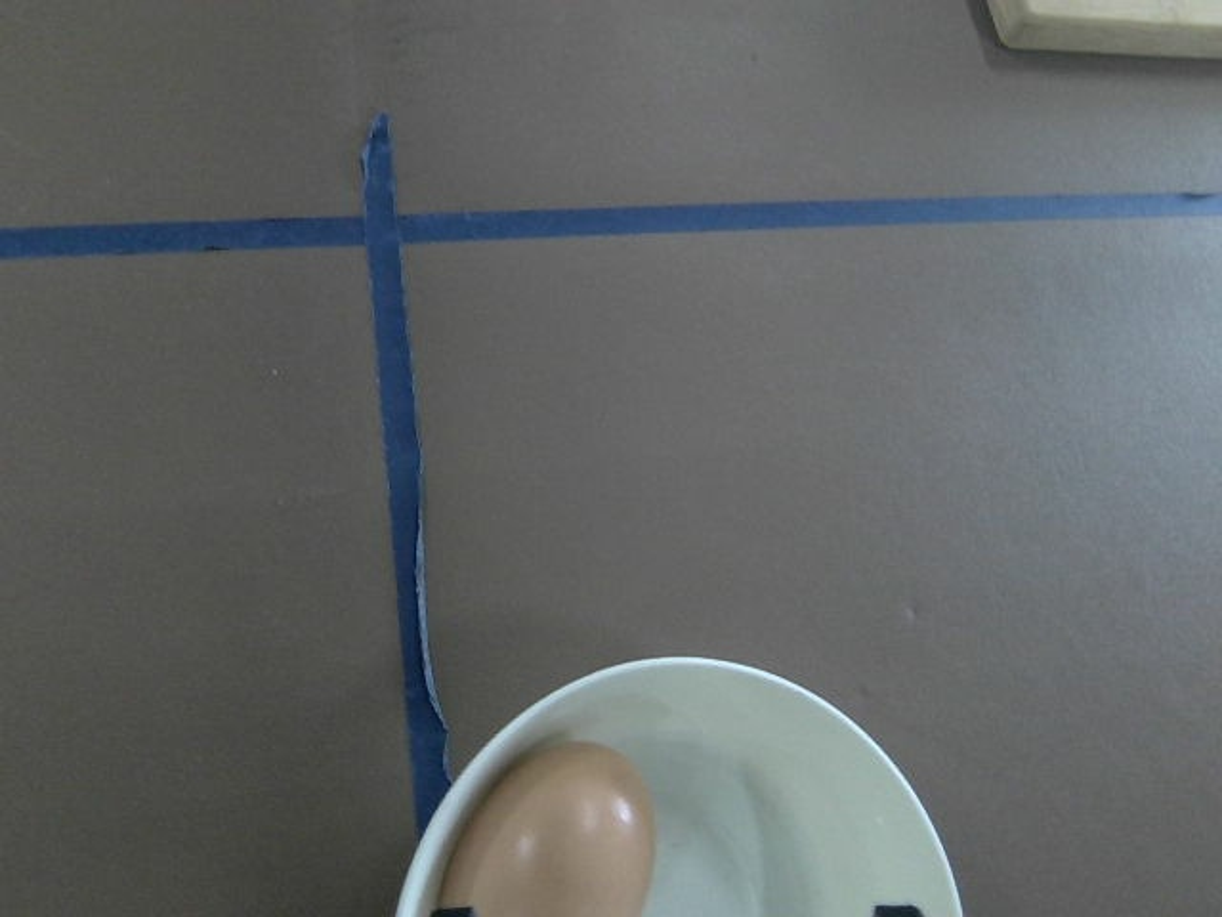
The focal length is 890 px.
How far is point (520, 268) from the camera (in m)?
0.271
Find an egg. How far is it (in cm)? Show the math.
Location: (558, 845)
Endpoints: (463, 829), (653, 829)
Size in the image = 653 − 463 = 190 px
True size ≈ 4.4 cm
Depth = focal length × true size ÷ size in the image = 890 × 4.4 ÷ 190 = 20.6 cm
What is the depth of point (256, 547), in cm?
23.2
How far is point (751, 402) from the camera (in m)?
0.273
